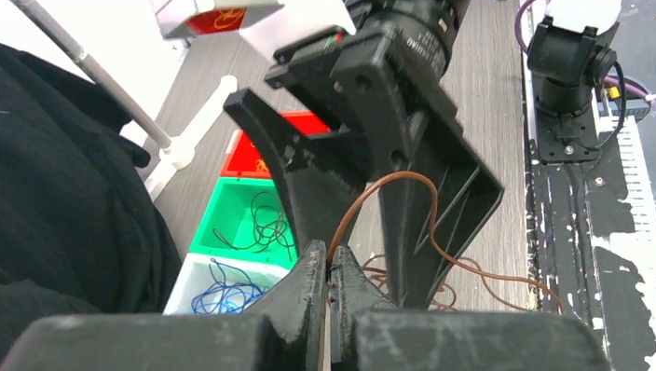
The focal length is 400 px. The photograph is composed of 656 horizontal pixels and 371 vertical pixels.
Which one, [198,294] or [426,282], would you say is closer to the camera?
[426,282]

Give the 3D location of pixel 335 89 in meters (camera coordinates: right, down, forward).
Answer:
(0.003, -0.041, 0.176)

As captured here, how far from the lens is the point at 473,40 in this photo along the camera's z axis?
68.9cm

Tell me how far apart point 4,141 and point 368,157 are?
408 mm

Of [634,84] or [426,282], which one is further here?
[634,84]

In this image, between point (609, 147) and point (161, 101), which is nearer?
point (609, 147)

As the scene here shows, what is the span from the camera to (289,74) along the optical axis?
0.623 feet

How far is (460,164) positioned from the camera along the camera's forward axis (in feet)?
0.58

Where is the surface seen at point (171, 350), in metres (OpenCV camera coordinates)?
(-0.013, 0.013, 0.032)

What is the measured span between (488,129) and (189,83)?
0.62 meters

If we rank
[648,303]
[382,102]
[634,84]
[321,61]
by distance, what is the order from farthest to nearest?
[634,84] → [648,303] → [321,61] → [382,102]

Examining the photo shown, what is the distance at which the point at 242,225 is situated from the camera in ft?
2.08

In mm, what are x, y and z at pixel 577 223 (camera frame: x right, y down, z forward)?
(302, 46, 480)

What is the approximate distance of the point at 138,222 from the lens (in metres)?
0.59

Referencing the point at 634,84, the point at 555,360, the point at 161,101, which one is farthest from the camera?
the point at 161,101

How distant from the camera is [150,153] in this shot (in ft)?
2.61

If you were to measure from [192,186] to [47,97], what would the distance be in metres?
0.25

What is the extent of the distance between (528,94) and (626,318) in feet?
1.08

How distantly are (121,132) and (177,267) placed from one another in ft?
0.98

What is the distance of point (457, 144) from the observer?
6.55 inches

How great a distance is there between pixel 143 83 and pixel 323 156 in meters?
0.77

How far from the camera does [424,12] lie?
19.5 centimetres

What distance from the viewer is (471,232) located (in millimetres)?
187
